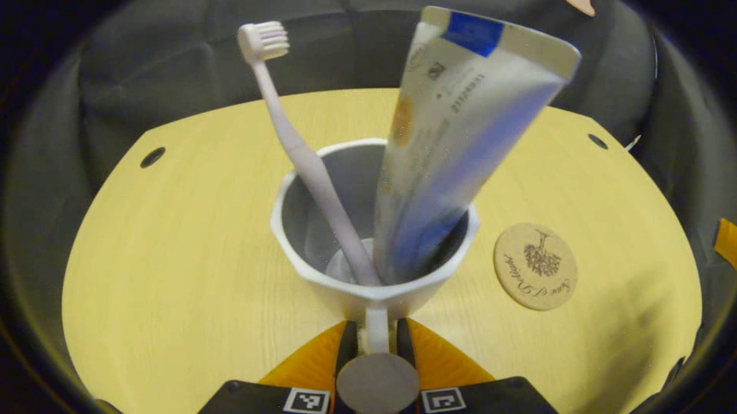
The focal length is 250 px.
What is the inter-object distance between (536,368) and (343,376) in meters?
0.17

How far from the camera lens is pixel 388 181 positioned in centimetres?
9.4

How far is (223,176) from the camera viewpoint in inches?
10.56

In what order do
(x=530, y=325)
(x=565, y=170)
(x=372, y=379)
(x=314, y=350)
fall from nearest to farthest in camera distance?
(x=372, y=379) → (x=314, y=350) → (x=530, y=325) → (x=565, y=170)

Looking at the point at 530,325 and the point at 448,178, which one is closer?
the point at 448,178

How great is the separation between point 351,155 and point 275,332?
15.3 centimetres

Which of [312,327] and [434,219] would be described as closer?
[434,219]

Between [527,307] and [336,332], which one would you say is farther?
[527,307]

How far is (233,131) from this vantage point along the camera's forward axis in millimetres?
342

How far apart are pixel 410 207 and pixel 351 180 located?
60 millimetres

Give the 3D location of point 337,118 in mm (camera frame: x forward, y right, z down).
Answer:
(348, -47, -151)

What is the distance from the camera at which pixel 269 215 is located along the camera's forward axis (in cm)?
22.8

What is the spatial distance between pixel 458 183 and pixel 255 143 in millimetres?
319

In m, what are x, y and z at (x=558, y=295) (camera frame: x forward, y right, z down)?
(0.160, 0.171, 0.087)

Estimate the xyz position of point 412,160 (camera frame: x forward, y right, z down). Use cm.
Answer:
(7.6, 1.4, -1.7)

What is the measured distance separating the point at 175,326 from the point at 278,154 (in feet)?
0.82

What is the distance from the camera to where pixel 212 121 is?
383mm

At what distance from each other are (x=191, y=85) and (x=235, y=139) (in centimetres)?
33.7

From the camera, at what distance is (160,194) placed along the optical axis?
0.830ft

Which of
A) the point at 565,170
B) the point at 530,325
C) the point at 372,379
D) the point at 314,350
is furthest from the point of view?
the point at 565,170

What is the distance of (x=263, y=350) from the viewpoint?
0.474ft

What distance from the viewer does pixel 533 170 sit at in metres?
0.27

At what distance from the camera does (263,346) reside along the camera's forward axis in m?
0.15
